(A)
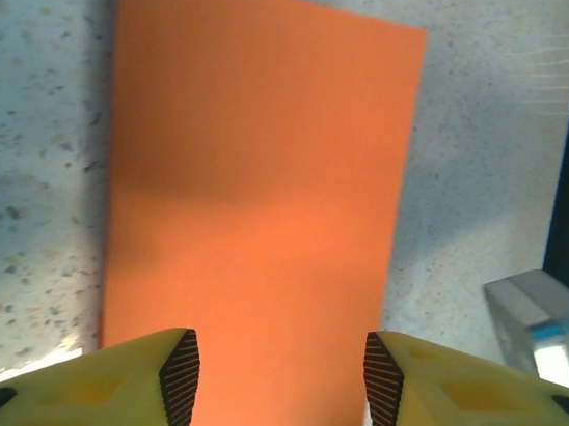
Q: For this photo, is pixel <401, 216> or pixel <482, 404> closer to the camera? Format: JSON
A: {"answer": "pixel <482, 404>"}
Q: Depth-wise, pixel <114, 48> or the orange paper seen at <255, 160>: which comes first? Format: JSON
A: {"answer": "pixel <114, 48>"}
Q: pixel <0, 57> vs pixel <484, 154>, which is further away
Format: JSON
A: {"answer": "pixel <484, 154>"}
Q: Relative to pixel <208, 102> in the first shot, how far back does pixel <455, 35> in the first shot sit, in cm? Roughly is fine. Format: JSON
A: {"answer_cm": 14}
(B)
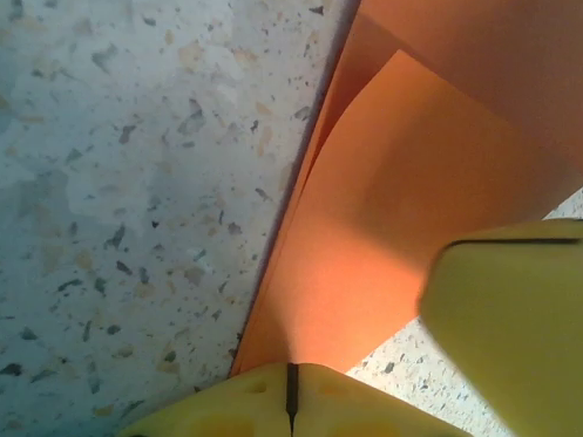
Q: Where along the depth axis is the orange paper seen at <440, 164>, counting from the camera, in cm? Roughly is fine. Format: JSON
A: {"answer_cm": 10}
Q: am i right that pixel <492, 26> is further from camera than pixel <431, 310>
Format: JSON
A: {"answer": true}
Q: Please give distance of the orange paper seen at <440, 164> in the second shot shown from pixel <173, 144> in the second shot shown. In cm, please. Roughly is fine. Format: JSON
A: {"answer_cm": 6}
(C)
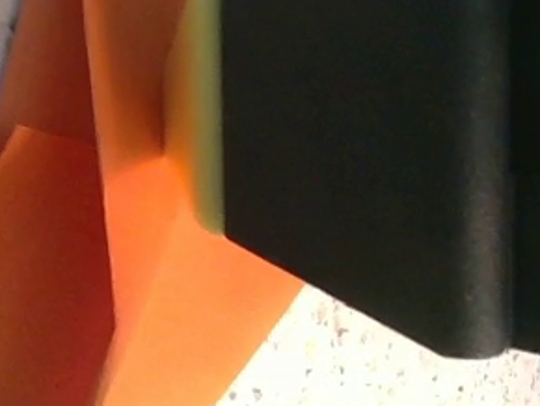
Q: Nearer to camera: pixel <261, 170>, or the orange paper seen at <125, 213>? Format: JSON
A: {"answer": "pixel <261, 170>"}
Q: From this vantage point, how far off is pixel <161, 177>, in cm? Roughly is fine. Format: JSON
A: {"answer_cm": 13}
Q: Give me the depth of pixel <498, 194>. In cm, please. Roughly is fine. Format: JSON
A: {"answer_cm": 8}
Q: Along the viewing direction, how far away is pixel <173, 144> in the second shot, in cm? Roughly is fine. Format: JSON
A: {"answer_cm": 7}
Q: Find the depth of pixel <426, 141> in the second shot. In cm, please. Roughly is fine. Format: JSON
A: {"answer_cm": 10}
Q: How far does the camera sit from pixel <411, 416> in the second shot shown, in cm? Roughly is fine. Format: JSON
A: {"answer_cm": 7}
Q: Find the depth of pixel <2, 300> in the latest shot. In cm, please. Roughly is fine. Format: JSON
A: {"answer_cm": 11}
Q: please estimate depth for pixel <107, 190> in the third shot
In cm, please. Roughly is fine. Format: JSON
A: {"answer_cm": 12}
